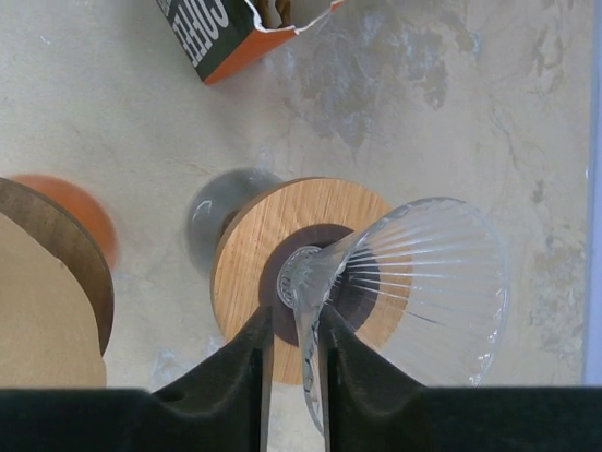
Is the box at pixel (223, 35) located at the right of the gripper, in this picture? No
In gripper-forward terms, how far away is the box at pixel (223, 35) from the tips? 132mm
